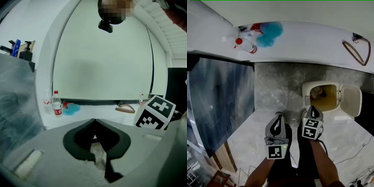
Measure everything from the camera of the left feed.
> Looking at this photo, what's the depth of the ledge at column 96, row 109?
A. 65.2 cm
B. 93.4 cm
A. 65.2 cm
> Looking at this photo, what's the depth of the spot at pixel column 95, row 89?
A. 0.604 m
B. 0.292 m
A. 0.604 m
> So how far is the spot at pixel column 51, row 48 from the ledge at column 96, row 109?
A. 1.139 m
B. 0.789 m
B. 0.789 m
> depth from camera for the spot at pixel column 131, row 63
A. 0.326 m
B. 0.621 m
B. 0.621 m
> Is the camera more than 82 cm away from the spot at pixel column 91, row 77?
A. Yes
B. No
B. No
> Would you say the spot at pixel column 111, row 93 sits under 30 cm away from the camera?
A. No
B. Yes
A. No
